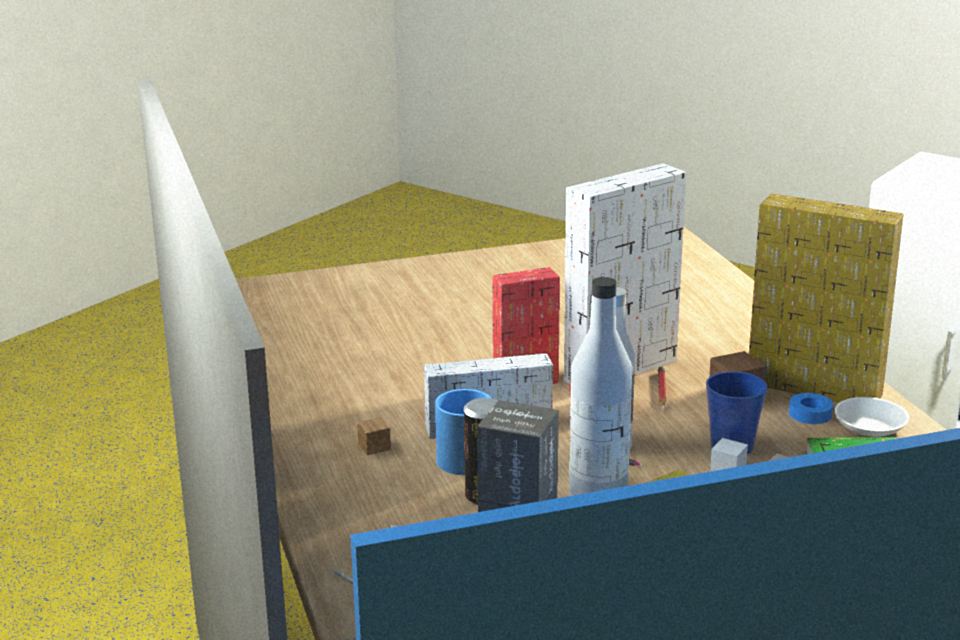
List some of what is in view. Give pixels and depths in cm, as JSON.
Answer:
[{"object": "cube", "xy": [374, 436], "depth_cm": 197.7}]

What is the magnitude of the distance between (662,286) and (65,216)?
2.47 m

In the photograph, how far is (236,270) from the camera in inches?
178.75

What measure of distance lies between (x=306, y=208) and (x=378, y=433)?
120.46 inches

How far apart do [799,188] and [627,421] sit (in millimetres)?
2688

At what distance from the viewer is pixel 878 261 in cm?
200.5

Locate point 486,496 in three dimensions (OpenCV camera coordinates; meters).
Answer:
(0.007, 0.201, 1.643)

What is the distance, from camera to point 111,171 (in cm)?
423.4

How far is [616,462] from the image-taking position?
5.993ft

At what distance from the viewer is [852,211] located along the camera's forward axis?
2024 mm

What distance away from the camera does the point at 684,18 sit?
438.3 cm

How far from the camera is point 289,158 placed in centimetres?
482.8

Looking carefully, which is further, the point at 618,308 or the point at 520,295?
the point at 520,295

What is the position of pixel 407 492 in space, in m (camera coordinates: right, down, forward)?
(-0.095, 0.226, 1.893)

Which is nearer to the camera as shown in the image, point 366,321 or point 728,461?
point 728,461

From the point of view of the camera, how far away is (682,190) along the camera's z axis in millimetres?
2128

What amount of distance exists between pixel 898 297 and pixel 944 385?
0.22 m

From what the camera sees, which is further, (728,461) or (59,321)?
(59,321)
